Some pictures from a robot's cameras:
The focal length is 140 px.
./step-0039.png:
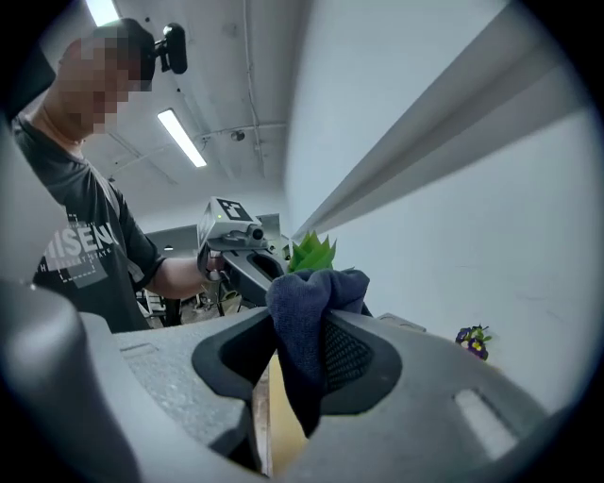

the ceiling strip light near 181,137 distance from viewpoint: 1.30m
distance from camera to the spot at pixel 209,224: 0.18m
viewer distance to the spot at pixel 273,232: 6.68m
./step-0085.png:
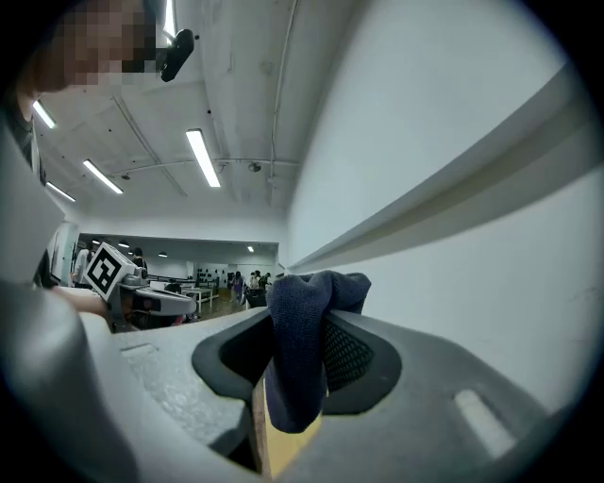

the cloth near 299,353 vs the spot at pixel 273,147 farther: the spot at pixel 273,147
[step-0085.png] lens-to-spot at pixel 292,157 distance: 2.13m
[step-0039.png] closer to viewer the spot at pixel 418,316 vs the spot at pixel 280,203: the spot at pixel 418,316
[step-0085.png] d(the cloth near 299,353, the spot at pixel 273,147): 2.28m
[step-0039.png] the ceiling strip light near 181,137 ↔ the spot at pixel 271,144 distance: 1.42m
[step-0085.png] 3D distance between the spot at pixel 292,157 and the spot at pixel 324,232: 1.65m
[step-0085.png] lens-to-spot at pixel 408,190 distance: 0.39m
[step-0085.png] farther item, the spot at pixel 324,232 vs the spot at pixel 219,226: the spot at pixel 219,226
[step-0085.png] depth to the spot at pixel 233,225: 3.25m
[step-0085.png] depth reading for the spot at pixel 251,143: 1.98m
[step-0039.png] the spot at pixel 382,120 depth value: 0.32m
